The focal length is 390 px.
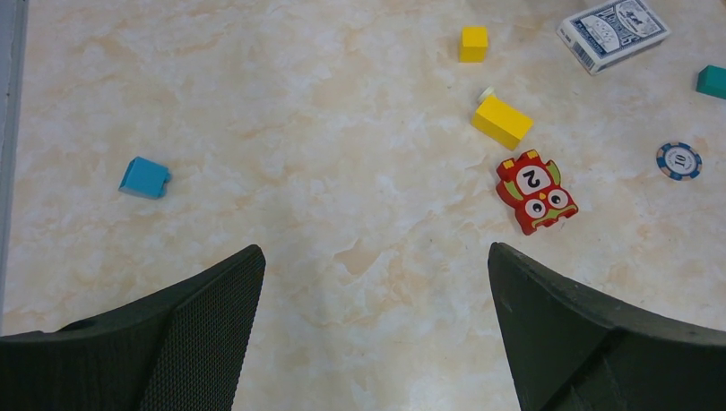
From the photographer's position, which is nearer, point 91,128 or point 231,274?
point 231,274

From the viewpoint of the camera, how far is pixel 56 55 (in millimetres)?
448

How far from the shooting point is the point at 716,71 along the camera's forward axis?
1.217ft

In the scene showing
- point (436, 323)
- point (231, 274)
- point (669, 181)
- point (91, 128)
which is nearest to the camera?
point (231, 274)

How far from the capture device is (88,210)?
38.5 centimetres

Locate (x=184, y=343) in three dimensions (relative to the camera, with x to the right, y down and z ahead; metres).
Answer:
(-0.040, 0.031, 0.089)

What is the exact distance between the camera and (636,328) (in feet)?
0.222

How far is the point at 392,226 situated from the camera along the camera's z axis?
1.178 feet

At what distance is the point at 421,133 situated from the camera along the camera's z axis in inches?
15.21

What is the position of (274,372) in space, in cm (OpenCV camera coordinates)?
(-7.4, 14.0, 32.8)

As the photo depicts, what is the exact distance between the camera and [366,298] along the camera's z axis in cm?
34.1

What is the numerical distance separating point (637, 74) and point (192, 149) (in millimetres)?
468

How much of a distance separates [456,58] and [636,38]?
18.2cm

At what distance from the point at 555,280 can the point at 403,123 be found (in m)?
0.308

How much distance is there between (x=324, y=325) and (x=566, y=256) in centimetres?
22.3

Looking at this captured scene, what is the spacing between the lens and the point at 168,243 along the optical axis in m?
0.369

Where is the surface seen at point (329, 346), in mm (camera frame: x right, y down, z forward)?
(-28, 120, 331)

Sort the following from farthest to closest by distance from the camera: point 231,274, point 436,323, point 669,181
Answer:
1. point 669,181
2. point 436,323
3. point 231,274

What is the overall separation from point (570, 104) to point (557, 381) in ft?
1.205

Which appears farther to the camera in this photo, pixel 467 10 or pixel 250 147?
pixel 467 10

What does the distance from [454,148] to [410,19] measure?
16.6 centimetres

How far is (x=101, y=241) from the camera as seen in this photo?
14.72 inches

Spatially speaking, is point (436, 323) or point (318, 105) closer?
point (436, 323)
